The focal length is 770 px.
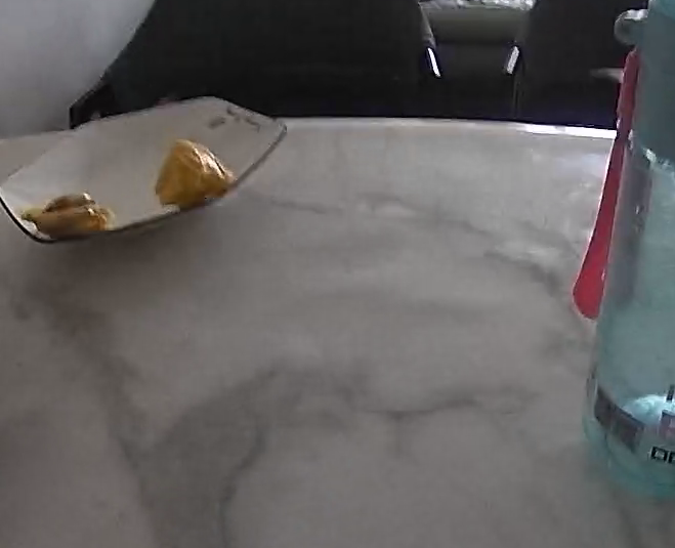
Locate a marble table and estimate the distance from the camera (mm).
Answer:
[414,355], 310 mm

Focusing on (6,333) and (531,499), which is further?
(6,333)

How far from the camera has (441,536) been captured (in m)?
0.233

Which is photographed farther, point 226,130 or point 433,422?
point 226,130

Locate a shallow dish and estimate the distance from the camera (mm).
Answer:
(139,166), 453 mm

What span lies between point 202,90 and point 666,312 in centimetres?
89.1

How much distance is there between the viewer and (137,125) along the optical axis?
19.37 inches

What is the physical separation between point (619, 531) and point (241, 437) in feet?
0.464

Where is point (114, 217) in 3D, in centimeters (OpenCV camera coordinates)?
(-12.4, -3.4, 41.0)

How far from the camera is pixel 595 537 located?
0.731 feet

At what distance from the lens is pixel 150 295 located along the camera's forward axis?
0.372 meters

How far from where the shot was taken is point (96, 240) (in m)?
0.426

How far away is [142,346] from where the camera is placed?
1.107 feet

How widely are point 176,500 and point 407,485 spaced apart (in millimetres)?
83

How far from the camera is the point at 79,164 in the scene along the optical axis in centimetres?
46.0

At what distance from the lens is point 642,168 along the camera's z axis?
201 millimetres

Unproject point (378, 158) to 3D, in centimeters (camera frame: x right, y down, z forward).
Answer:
(2.3, -7.2, 47.0)

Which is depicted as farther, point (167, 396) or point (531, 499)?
point (167, 396)

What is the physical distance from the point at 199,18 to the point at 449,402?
0.868 m
